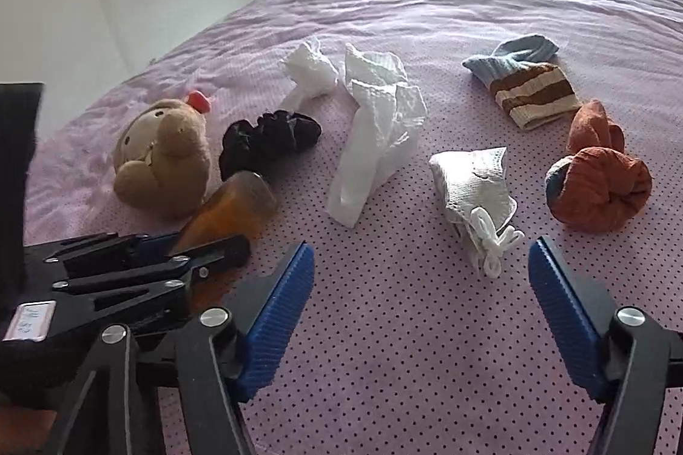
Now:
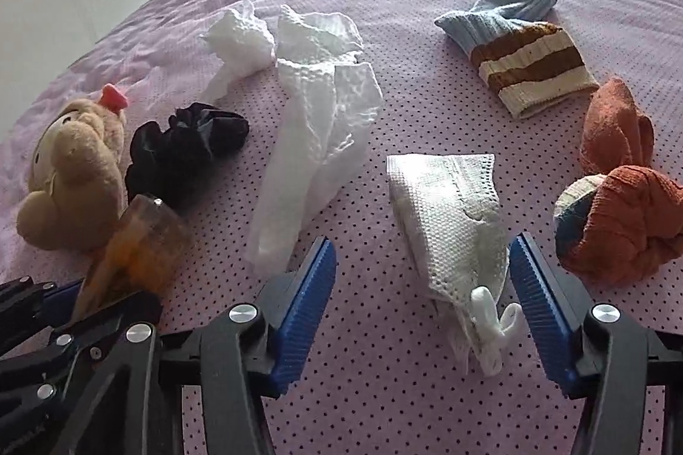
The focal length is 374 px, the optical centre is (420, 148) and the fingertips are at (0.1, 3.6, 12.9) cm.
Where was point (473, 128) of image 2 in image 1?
[491, 136]
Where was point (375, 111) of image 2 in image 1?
[422, 120]
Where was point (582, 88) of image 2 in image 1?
[571, 109]
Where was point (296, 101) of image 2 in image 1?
[367, 108]
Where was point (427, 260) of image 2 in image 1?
[455, 209]
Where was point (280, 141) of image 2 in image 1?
[353, 135]
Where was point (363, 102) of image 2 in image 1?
[414, 113]
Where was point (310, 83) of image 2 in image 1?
[376, 97]
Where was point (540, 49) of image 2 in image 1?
[541, 82]
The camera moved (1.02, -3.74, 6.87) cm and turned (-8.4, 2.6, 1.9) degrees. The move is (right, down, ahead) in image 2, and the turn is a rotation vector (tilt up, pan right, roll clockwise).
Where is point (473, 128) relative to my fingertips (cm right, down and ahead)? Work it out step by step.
In image 1: (491, 136)
Lens distortion: small
With the camera's turn undone = (491, 136) rotated by (8.4, -2.6, -1.9) degrees = (473, 79)
Shift in y = 79 - 128 = -49 px
Pixels from centre = 79 - 148 = -69 px
Depth = (focal length * move down - pixels from centre * move ahead) / shift = (374 * (-3.74) - (-69) * 6.87) / (-49) = (-1398.76 - (-474.03)) / (-49) = -924.73 / (-49) = 18.9 cm
Right of the camera = (x - centre x) * depth / focal length = (473 - 420) * 18.9 / 374 = 2.7 cm
Down from the camera = (y - centre y) * depth / focal length = (128 - 148) * 18.9 / 374 = -1.0 cm
From the fingertips = (right, down, depth) - fingertips = (2.7, -1.0, 18.9) - (0.1, 3.6, 12.9) = (2.6, -4.6, 6.0) cm
Between the fingers? no
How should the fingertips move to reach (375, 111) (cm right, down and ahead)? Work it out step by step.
In image 1: (422, 120)
Lens distortion: small
With the camera's turn undone = (422, 120) rotated by (8.4, -2.6, -1.9) degrees = (403, 64)
Shift in y = 64 - 111 = -47 px
Pixels from centre = 64 - 148 = -84 px
Depth = (focal length * move down - pixels from centre * move ahead) / shift = (374 * (-3.74) - (-84) * 6.87) / (-47) = (-1398.76 - (-577.08)) / (-47) = -821.68 / (-47) = 17.5 cm
Right of the camera = (x - centre x) * depth / focal length = (375 - 420) * 17.5 / 374 = -2.1 cm
Down from the camera = (y - centre y) * depth / focal length = (111 - 148) * 17.5 / 374 = -1.7 cm
From the fingertips = (right, down, depth) - fingertips = (-2.1, -1.7, 17.5) - (0.1, 3.6, 12.9) = (-2.2, -5.3, 4.6) cm
Between the fingers? no
